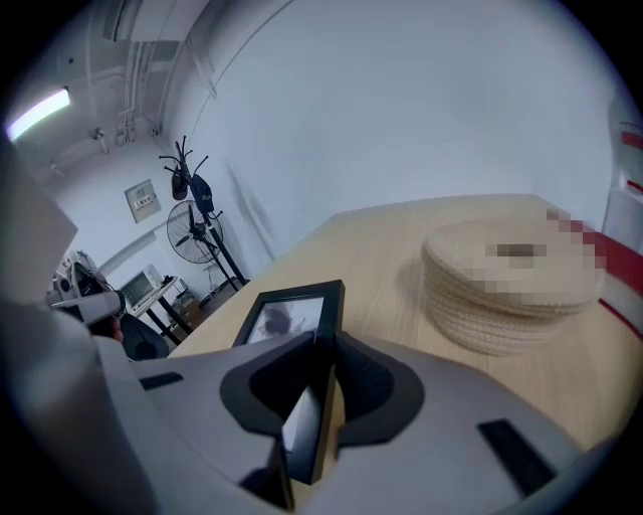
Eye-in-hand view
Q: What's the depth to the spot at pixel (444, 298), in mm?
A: ~122 millimetres
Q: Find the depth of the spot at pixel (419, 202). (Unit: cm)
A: ~55.5 centimetres
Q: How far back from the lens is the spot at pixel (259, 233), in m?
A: ~1.352 metres
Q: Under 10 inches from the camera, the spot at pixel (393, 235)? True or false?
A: false
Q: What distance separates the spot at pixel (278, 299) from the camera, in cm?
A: ~14.6 centimetres
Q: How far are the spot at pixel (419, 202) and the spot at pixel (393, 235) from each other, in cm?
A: ~32.0 centimetres
